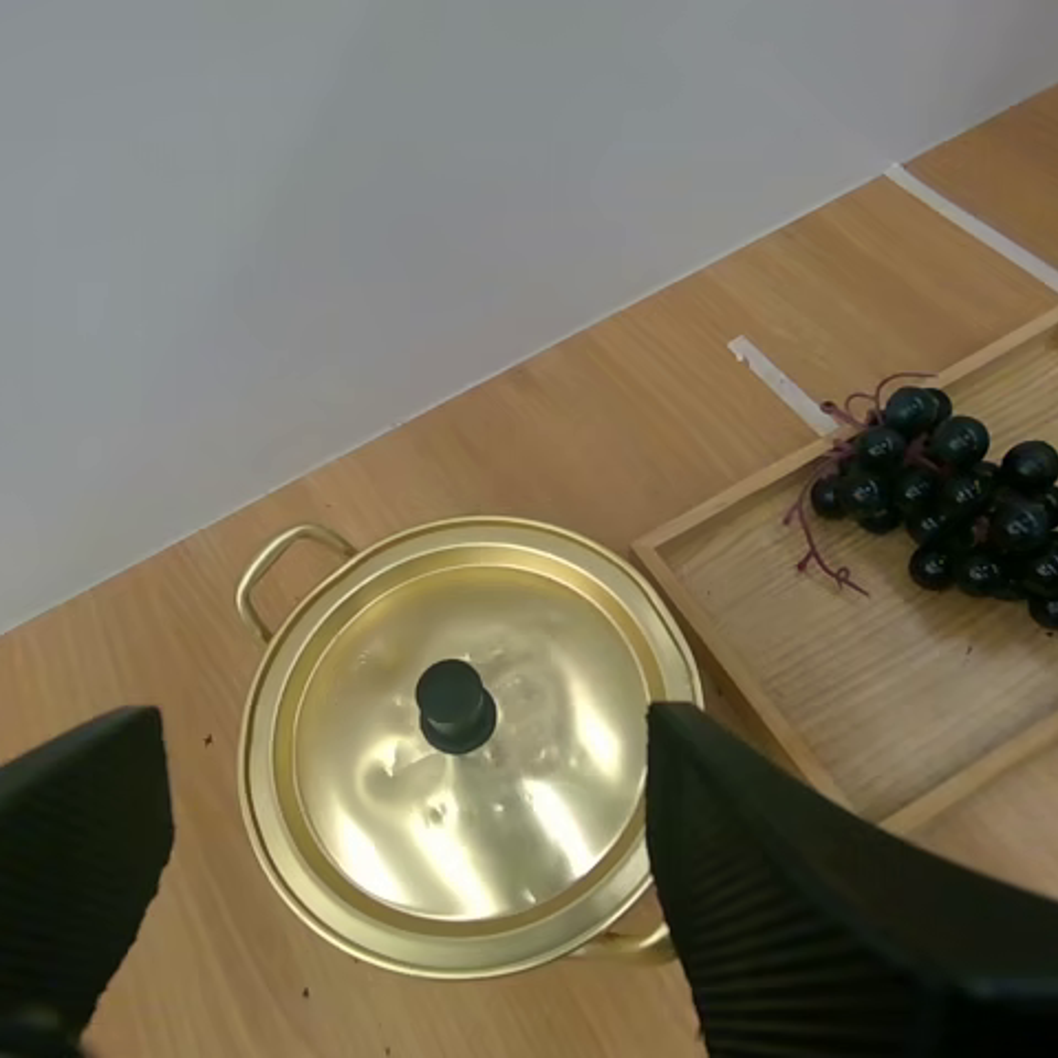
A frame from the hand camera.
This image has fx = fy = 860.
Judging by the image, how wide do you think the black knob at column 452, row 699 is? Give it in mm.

27 mm.

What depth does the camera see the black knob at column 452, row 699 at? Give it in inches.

11.3 in.

